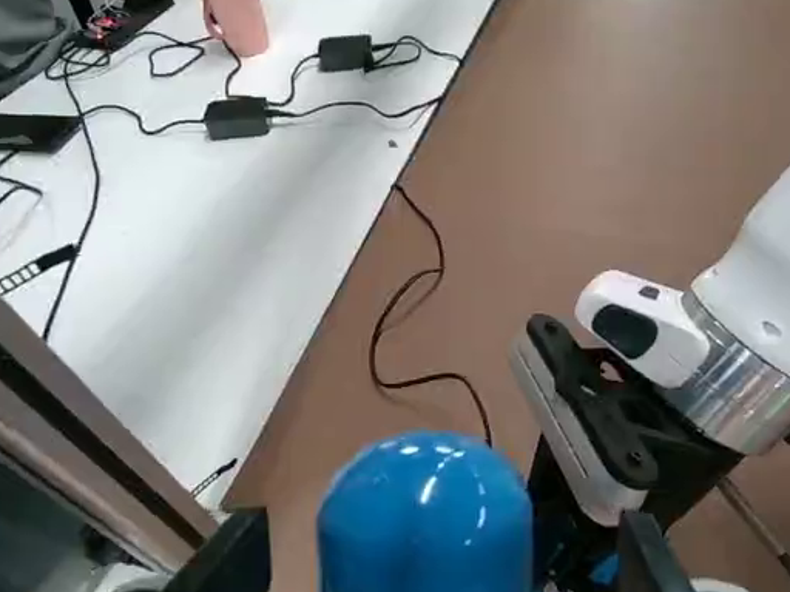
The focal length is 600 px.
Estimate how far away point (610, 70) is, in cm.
92.4
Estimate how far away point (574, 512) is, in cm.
32.9
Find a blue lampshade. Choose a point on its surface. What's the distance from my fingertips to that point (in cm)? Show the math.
Where the fingertips would meet: at (447, 518), depth ≈ 15.6 cm
Blue lampshade: at (426, 555), depth ≈ 11.3 cm
Ahead = object depth - fingertip depth = 11.3 - 15.6 = -4.3 cm
Right of the fingertips ≈ -0.2 cm
Down from the fingertips ≈ -0.7 cm
Total distance = √(ahead² + right² + down²) = √((-4.3)² + (-0.2)² + (-0.7)²) = 4.4 cm
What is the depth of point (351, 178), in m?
0.785
